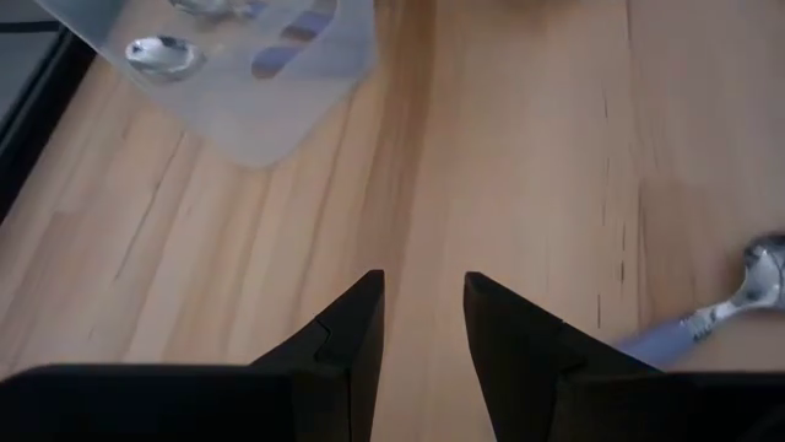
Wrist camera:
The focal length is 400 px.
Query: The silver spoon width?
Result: I'd estimate 3.1 centimetres.
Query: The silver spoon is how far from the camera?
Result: Roughly 27.7 centimetres.
